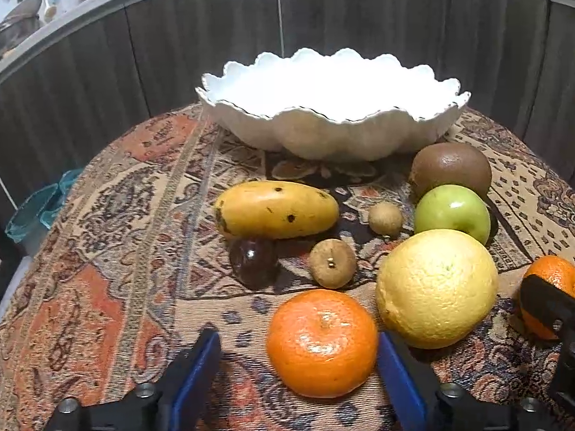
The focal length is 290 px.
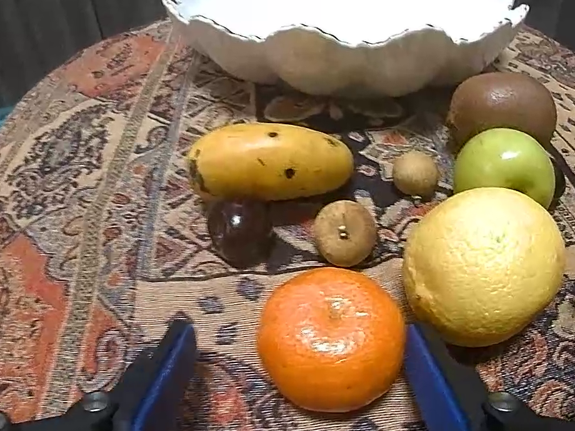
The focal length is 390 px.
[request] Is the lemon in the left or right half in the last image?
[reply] Right.
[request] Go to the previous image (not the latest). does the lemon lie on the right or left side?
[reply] Right.
